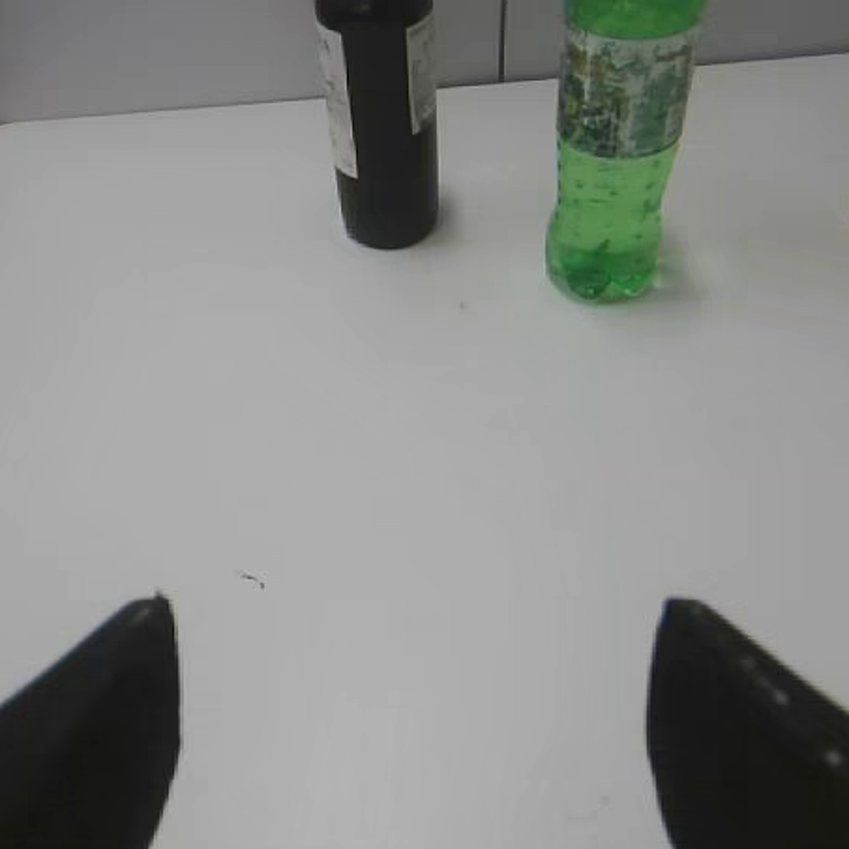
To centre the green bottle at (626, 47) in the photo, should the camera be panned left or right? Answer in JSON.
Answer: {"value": "right"}
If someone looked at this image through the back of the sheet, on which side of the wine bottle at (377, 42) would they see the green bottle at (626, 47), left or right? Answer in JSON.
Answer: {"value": "left"}
